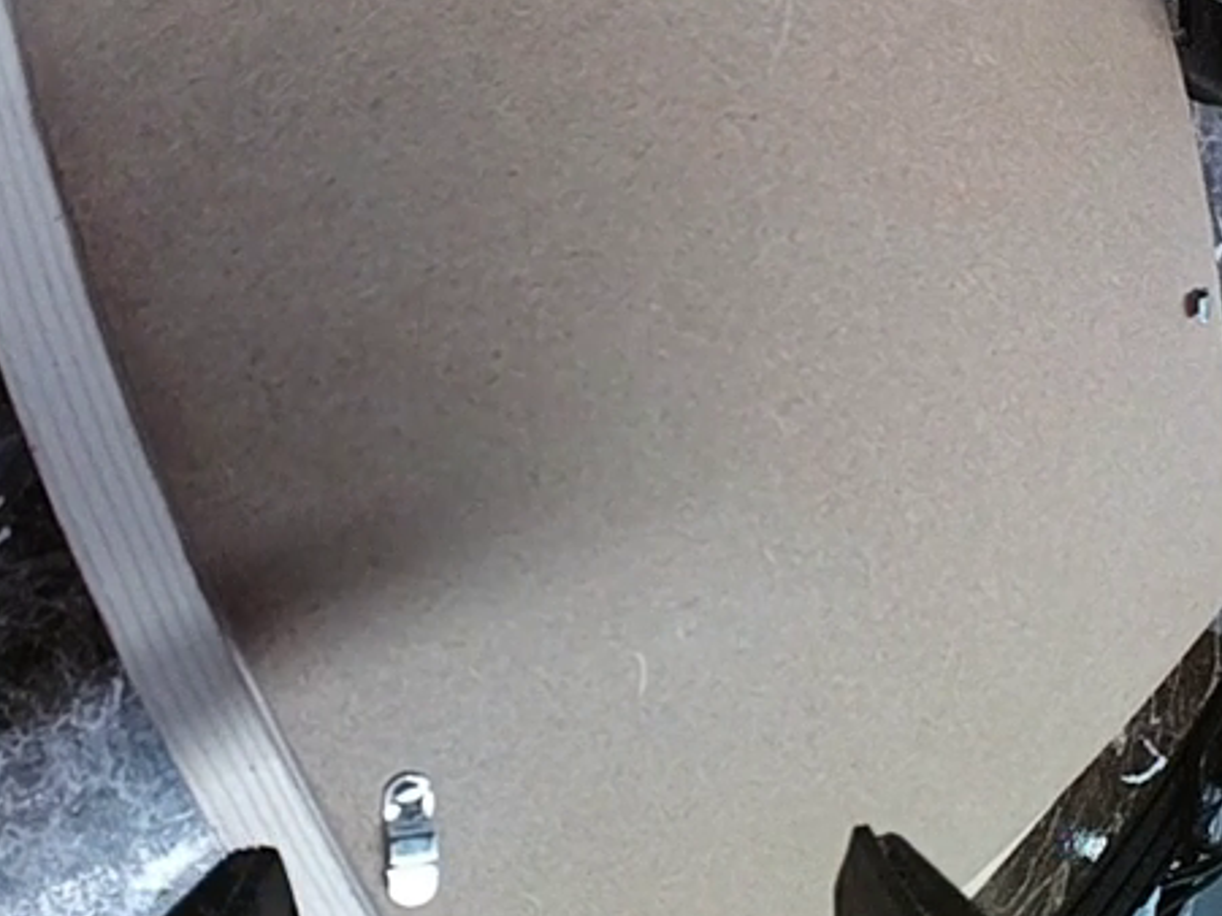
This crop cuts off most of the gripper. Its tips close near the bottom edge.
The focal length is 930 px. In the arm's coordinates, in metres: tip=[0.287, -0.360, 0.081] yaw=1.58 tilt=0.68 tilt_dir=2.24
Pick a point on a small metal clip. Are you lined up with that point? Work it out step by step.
Small metal clip: pixel (410, 803)
Where the gripper would land if it went straight down: (386, 746)
Gap right in the image ≈ 0.003 m
Gap up in the image ≈ -0.010 m
Image right, in the arm's axes = (cos(yaw), sin(yaw)) = (cos(1.58), sin(1.58)) = (-0.009, 1.000)
Image up, in the arm's axes = (-sin(yaw), cos(yaw)) = (-1.000, -0.009)
Move = gap right · image right + gap up · image up = 0.003 · (-0.009, 1.000) + (-0.010) · (-1.000, -0.009) = (0.010, 0.003) m
New position = tip + move = (0.287, -0.360) + (0.010, 0.003) = (0.297, -0.357) m
Length of the move = √(0.010² + 0.003²) = 0.010 m
Lined up (within 0.02 m)? 0.010 < 0.02, so yes
